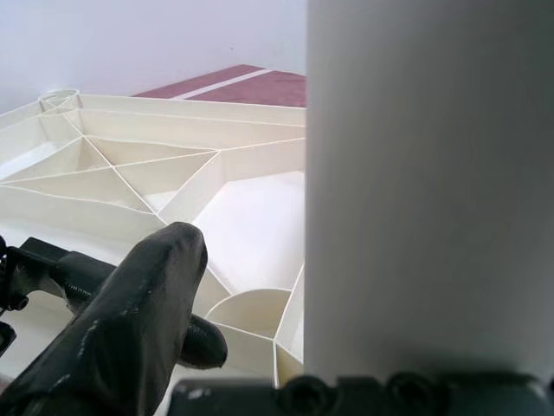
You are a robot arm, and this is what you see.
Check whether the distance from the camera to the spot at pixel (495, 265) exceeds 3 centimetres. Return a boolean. True
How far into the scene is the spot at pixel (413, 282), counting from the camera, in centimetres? 6.6 centimetres.
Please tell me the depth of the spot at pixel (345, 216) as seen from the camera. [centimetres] 7.3 centimetres.
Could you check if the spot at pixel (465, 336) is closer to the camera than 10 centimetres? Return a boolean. True
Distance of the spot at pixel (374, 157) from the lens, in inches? 2.6 inches.
